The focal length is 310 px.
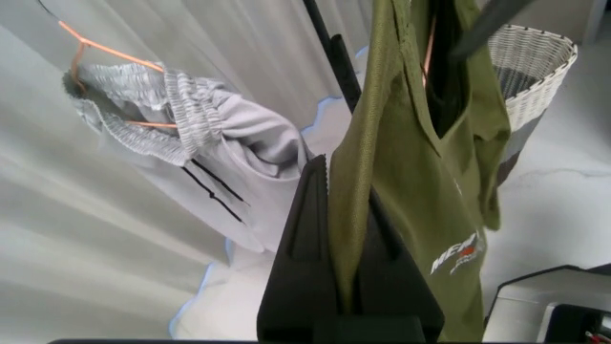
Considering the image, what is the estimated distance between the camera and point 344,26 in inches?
61.62

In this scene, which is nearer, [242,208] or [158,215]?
[242,208]

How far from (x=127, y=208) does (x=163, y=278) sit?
0.368 metres

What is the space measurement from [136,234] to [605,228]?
147.1 centimetres

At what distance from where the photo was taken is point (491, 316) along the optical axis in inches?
27.01

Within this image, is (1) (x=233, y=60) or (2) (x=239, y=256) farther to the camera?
(2) (x=239, y=256)

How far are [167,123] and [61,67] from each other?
2.118ft

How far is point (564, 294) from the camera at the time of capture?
0.652 m

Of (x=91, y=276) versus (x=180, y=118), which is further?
(x=91, y=276)

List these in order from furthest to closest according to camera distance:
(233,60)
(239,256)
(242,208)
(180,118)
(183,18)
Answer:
(239,256) > (233,60) > (183,18) > (242,208) > (180,118)

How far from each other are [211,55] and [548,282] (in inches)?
45.46

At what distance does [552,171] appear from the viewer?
3.398 ft

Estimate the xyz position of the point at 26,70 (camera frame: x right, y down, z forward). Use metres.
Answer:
(-0.676, -0.252, 0.750)

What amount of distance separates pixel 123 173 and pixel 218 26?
1.943ft

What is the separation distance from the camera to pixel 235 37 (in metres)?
1.140

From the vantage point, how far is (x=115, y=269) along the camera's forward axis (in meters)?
1.061

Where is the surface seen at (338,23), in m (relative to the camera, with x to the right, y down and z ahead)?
(0.171, -0.728, 1.500)

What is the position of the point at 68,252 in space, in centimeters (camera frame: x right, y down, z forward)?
(-71.3, 24.1, 93.1)

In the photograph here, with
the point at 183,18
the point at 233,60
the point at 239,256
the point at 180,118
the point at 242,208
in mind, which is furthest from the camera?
the point at 239,256

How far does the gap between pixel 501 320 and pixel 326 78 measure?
4.093 ft

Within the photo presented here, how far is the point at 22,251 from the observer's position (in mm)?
844

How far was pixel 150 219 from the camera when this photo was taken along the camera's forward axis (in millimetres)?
1073

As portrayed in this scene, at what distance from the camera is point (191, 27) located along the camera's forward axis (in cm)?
100.1
